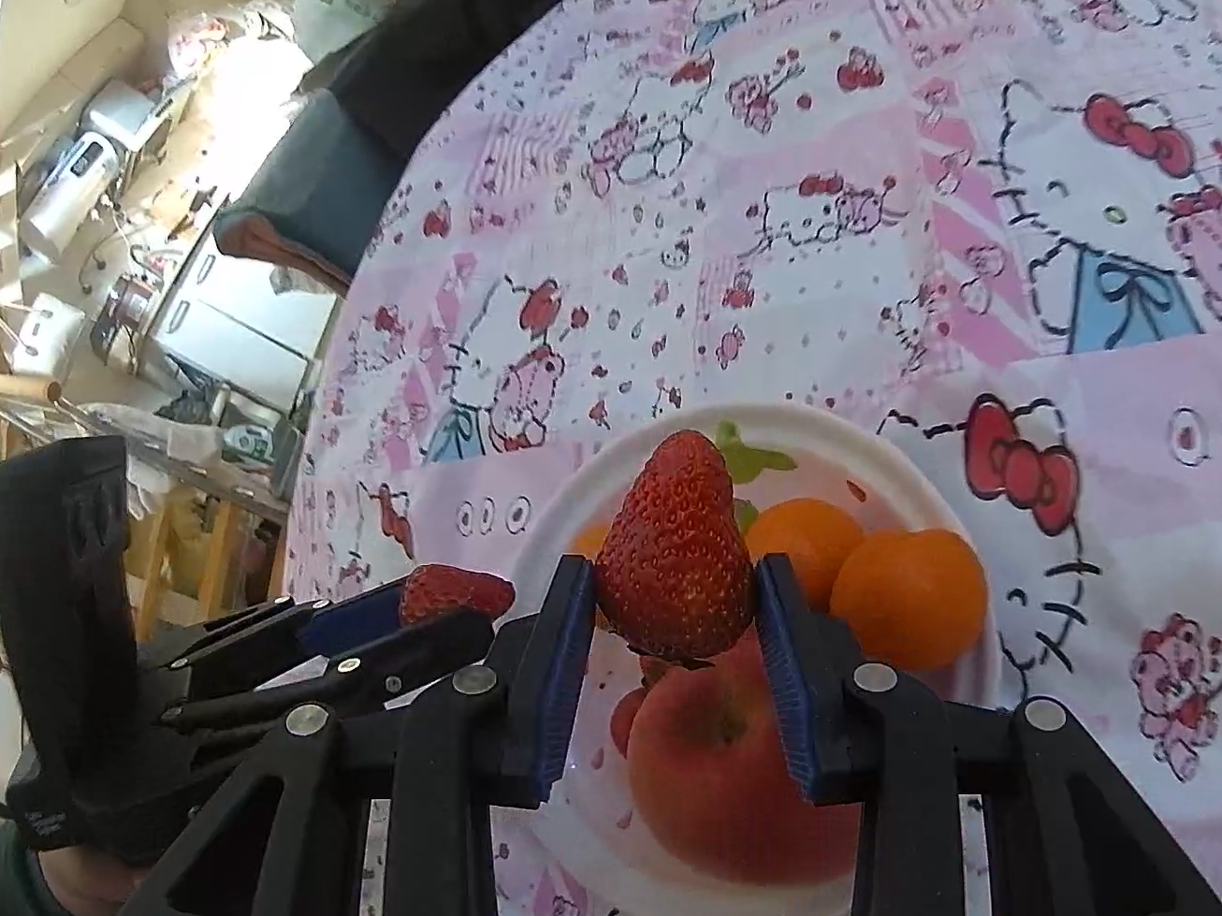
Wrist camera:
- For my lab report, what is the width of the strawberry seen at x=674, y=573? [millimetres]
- 32 millimeters
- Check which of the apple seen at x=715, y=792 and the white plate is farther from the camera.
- the white plate
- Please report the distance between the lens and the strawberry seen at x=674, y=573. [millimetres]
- 113 millimeters
